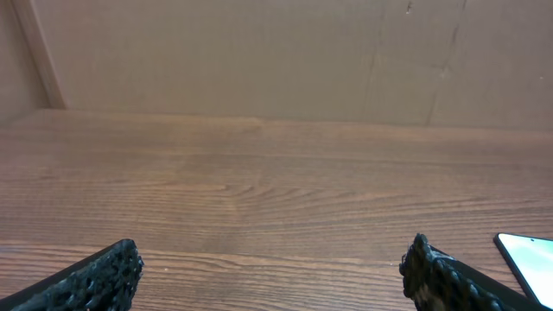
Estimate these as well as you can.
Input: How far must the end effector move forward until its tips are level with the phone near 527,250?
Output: About 0.158m.
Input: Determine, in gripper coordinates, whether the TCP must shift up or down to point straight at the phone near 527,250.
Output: Down.
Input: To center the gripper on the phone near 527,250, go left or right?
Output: Right.
